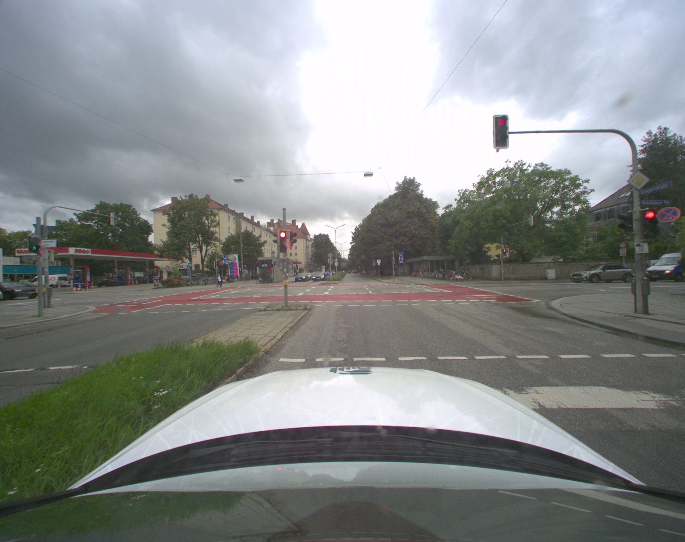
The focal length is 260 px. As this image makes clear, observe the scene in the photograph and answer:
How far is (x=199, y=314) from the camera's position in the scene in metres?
10.1

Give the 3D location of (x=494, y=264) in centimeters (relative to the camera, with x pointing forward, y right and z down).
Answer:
(2758, 1587, -54)

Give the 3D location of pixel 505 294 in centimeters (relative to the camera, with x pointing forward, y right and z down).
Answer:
(1431, 885, 136)

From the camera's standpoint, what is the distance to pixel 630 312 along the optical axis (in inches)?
304

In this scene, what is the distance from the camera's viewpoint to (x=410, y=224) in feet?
154

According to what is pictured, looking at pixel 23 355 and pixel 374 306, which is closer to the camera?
pixel 23 355

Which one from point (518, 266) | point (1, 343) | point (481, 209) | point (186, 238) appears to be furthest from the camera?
point (186, 238)

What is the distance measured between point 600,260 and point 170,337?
37125 mm

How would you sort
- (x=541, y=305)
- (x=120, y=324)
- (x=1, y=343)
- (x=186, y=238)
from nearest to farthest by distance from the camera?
(x=1, y=343)
(x=120, y=324)
(x=541, y=305)
(x=186, y=238)

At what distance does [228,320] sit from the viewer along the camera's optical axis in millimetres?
8408

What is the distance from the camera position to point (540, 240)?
26073 mm

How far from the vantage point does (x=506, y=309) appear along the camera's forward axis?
9.35 m

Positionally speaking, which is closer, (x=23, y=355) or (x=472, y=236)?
(x=23, y=355)

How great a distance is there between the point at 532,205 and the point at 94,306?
36409 millimetres

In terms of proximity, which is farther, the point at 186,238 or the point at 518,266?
the point at 186,238

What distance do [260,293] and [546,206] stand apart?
2981 cm

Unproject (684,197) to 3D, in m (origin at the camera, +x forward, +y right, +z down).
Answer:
(29.26, 38.43, -8.05)

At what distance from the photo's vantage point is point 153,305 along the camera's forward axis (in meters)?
14.0

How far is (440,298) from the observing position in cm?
1310

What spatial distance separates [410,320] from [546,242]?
102 feet

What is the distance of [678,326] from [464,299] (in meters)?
6.70

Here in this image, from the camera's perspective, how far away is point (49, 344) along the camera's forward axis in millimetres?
6253

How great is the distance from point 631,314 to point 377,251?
4764cm
